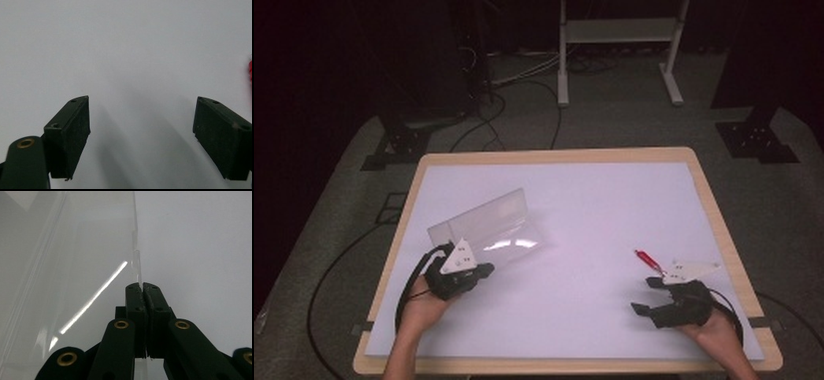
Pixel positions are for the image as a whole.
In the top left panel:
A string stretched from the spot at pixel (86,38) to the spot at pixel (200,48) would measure 10.9 centimetres.
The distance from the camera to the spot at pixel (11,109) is 13.4 centimetres.
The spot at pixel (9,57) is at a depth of 16.6 centimetres.
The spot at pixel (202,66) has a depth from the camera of 14.3 centimetres.
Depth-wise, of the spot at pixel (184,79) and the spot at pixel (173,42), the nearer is the spot at pixel (184,79).
